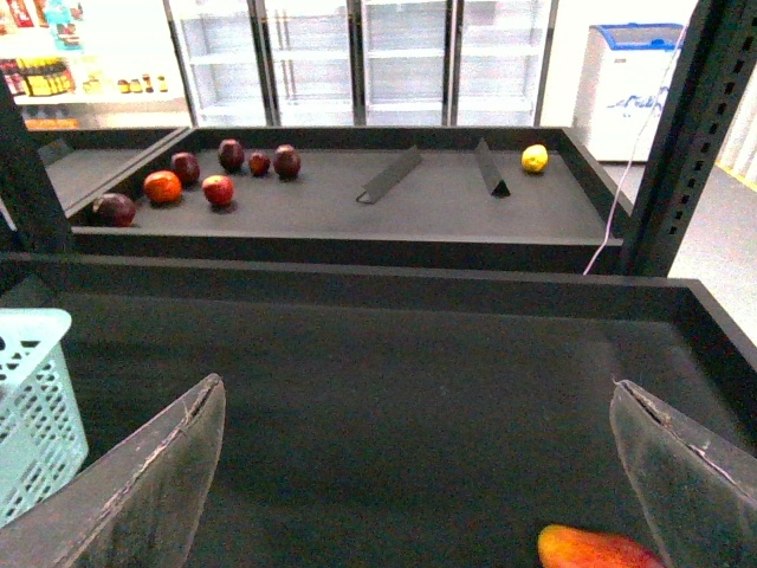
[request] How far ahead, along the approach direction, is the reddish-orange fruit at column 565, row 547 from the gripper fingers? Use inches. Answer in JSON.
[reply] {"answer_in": 6.8}
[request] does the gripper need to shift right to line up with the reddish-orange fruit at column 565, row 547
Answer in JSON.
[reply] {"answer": true}
